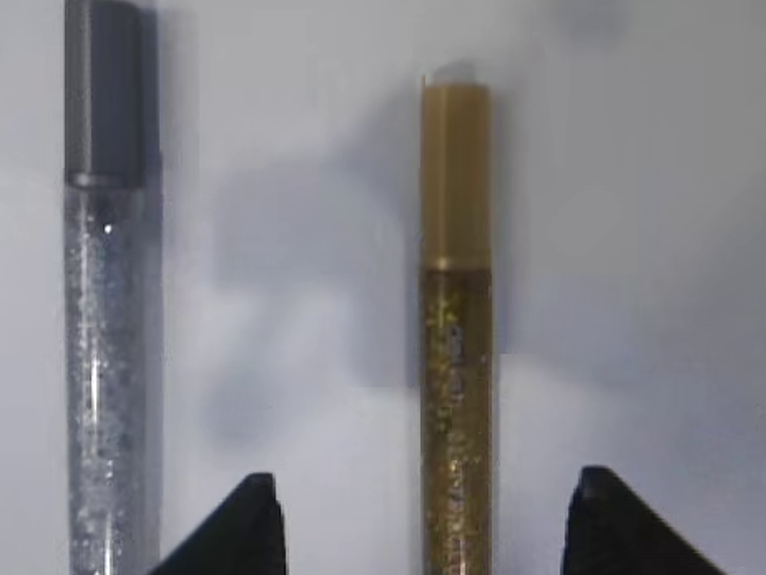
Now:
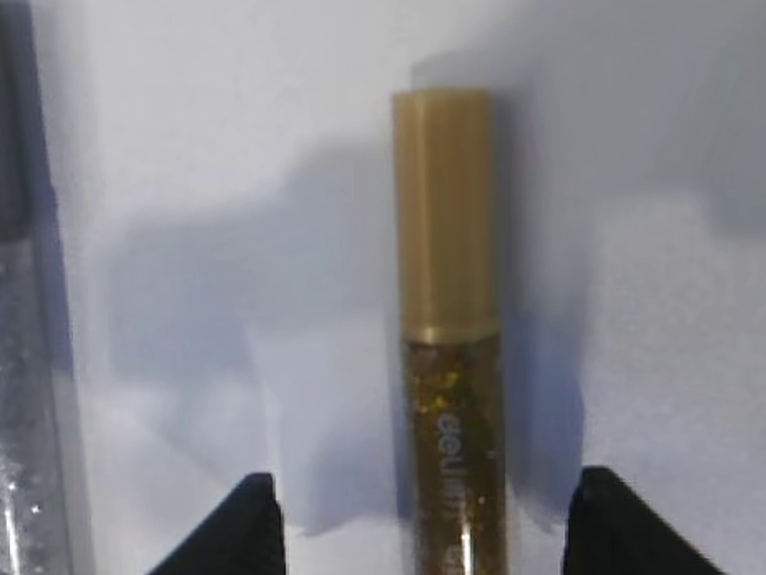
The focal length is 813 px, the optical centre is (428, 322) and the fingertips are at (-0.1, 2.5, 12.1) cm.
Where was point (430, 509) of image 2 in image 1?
[435, 401]
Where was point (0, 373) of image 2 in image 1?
[115, 289]
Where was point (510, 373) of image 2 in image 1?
[499, 299]
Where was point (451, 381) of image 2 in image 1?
[455, 299]
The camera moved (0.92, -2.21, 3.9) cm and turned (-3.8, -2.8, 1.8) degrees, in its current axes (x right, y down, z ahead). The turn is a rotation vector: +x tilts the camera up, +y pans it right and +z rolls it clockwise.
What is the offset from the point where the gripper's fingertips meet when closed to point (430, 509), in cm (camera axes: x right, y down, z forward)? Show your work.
Same point in image 1: (435, 401)
Lens distortion: small
With the camera's turn undone = (435, 401) rotated by (3.8, 2.8, -1.8) degrees = (476, 346)
Disparity in y = 346 − 509 = -163 px
Pixels from centre = 346 − 322 = 24 px
Depth = (focal length × move down − pixels from centre × move ahead) ÷ disparity = (813 × (-2.21) − 24 × 3.9) ÷ (-163) = (-1796.73 − 93.6) ÷ (-163) = -1890.33 ÷ (-163) = 11.6 cm
Right of the camera = (x − centre x) × depth ÷ focal length = (430 − 428) × 11.6 ÷ 813 = 0.0 cm
Down from the camera = (y − centre y) × depth ÷ focal length = (509 − 322) × 11.6 ÷ 813 = 2.7 cm
Offset = (right, down, depth) − fingertips = (0.0, 2.7, 11.6) − (-0.1, 2.5, 12.1) = (0.1, 0.2, -0.5) cm
Between the fingers? yes
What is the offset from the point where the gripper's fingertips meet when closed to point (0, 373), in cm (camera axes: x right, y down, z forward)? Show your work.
Same point in image 1: (115, 289)
Lens distortion: small
With the camera's turn undone = (115, 289) rotated by (3.8, 2.8, -1.8) degrees = (157, 245)
Disparity in x = 157 − 0 = 157 px
Pixels from centre = 157 − 428 = -271 px
Depth = (focal length × move right − pixels from centre × move ahead) ÷ disparity = (813 × 0.92 − (-271) × 3.9) ÷ 157 = (747.96 − (-1056.9)) ÷ 157 = 1804.86 ÷ 157 = 11.5 cm
Right of the camera = (x − centre x) × depth ÷ focal length = (0 − 428) × 11.5 ÷ 813 = -6.1 cm
Down from the camera = (y − centre y) × depth ÷ focal length = (373 − 322) × 11.5 ÷ 813 = 0.7 cm
Offset = (right, down, depth) − fingertips = (-6.1, 0.7, 11.5) − (-0.1, 2.5, 12.1) = (-6.0, -1.8, -0.6) cm
Between the fingers? no
